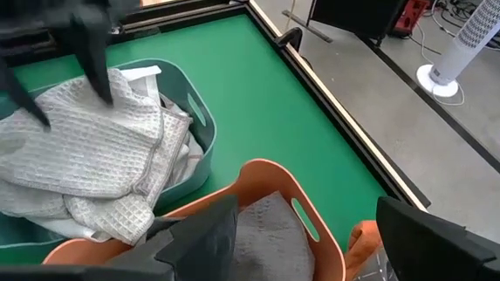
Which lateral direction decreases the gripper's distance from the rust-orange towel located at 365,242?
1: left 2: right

2: right

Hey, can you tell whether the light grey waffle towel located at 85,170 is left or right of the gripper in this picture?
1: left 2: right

1: left

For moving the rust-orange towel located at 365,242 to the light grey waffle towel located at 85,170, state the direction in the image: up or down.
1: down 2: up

2: up

